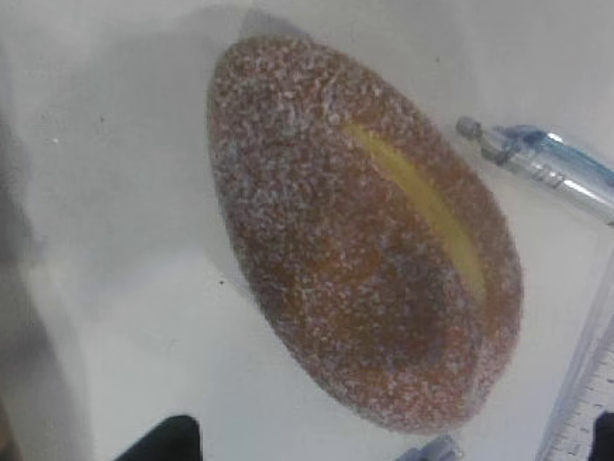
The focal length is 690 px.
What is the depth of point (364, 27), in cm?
19.2
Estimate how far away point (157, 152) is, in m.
0.189
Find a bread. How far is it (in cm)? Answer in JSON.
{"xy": [355, 236], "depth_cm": 14.4}
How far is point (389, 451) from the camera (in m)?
0.226
